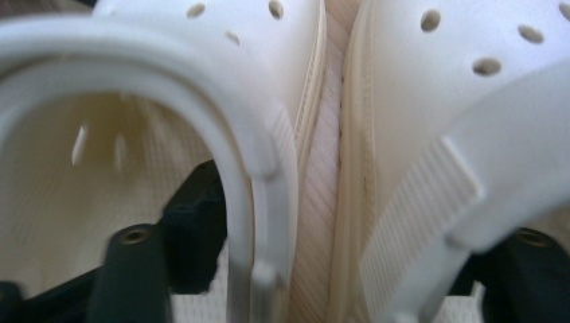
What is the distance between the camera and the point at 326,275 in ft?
0.398

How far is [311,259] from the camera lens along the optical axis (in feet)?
0.405

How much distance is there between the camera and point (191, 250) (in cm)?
6.9

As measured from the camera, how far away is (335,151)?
137mm

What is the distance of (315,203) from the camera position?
13.1 cm

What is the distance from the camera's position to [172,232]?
0.225 feet

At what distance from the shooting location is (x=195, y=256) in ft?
0.227

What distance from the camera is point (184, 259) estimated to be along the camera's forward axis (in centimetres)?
7.0
